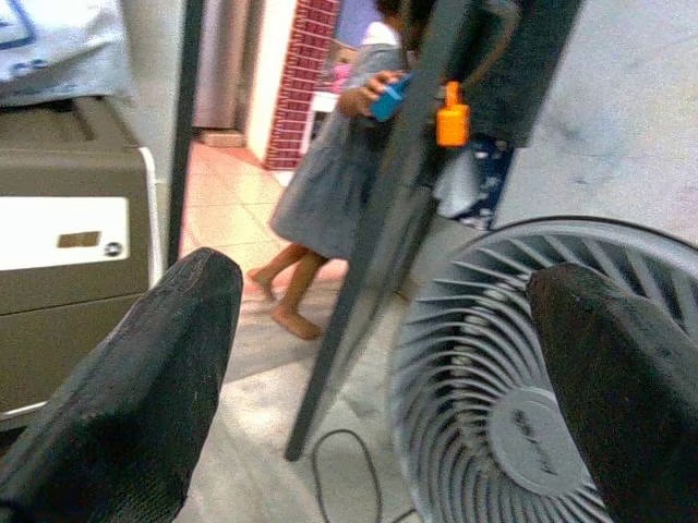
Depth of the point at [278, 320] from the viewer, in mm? 1258 millimetres.
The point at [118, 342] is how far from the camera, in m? 0.06 metres.
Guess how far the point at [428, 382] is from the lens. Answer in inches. 14 inches.
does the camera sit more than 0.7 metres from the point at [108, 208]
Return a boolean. False
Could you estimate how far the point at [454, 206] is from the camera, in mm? 881 millimetres.
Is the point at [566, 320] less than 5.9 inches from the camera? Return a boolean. True
